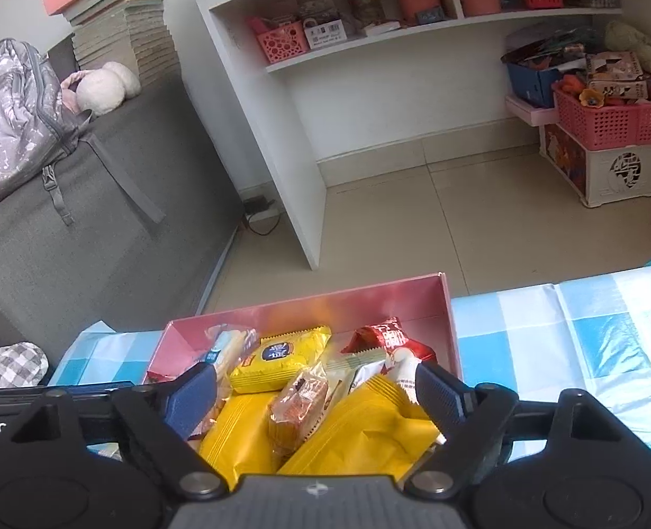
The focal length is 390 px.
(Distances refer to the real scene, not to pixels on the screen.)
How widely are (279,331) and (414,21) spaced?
820mm

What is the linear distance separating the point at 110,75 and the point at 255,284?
1.957 feet

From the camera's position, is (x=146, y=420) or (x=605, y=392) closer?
(x=146, y=420)

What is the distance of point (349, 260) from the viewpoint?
0.923 m

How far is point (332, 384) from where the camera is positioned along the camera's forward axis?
0.765 feet

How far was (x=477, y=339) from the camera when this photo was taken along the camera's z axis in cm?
27.7

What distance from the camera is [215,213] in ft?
3.307

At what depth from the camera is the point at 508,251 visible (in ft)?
2.579

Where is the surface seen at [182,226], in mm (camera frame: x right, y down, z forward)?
(-325, -89, 854)

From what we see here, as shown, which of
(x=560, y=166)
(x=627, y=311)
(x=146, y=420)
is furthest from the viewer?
(x=560, y=166)

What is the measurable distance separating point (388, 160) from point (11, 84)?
101.1 centimetres

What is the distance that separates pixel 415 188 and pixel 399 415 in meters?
0.979

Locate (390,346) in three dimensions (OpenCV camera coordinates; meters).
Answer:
(0.043, 0.054, 0.254)

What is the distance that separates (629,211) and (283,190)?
2.693 feet

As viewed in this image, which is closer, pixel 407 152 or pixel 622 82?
pixel 622 82

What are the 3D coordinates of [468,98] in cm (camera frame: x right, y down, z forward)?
(42.0, -49.0, 103.3)

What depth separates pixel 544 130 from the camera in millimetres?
951

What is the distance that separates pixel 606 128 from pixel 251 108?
743 millimetres

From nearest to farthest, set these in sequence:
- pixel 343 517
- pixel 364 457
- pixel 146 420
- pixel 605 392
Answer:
1. pixel 343 517
2. pixel 146 420
3. pixel 364 457
4. pixel 605 392

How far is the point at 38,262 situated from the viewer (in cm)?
46.5

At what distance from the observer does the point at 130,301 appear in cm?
64.8

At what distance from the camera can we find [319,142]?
1155 millimetres

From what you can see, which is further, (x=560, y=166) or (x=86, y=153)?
(x=560, y=166)
